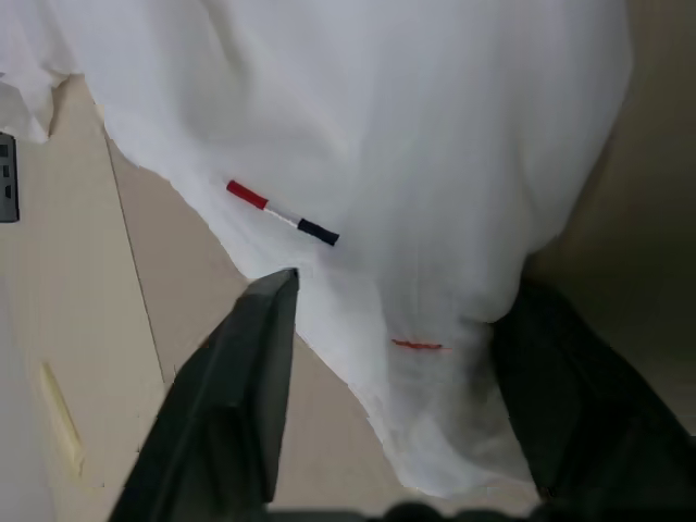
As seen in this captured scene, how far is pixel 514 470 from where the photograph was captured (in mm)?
87

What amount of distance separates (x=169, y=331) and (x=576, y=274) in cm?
17.5

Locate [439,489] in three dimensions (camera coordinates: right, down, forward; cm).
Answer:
(2.1, 5.3, 9.8)

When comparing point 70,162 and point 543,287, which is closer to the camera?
point 543,287

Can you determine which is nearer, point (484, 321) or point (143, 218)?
point (484, 321)

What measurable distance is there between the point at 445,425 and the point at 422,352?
18mm

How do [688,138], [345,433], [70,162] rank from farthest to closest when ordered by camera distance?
[70,162], [345,433], [688,138]

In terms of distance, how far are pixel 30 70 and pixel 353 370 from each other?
288mm

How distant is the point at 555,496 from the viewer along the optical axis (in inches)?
2.80

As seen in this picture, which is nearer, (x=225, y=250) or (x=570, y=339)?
(x=570, y=339)

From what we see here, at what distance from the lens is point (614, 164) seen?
0.227 feet

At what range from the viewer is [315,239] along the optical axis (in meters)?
0.114

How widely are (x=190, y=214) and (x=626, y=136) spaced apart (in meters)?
0.148

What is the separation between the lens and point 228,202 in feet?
0.430

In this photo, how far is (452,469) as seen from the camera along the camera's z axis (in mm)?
94

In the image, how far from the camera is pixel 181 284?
18.4 cm

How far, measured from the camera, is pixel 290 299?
9.1 centimetres

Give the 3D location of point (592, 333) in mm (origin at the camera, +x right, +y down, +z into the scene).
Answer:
(39, 11, 68)

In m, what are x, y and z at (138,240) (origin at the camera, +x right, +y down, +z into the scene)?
(-0.100, -0.010, 0.207)

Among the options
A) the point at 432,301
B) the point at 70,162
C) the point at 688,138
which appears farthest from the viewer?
the point at 70,162

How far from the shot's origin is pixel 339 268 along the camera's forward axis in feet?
0.349

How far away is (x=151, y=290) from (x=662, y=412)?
0.199 meters
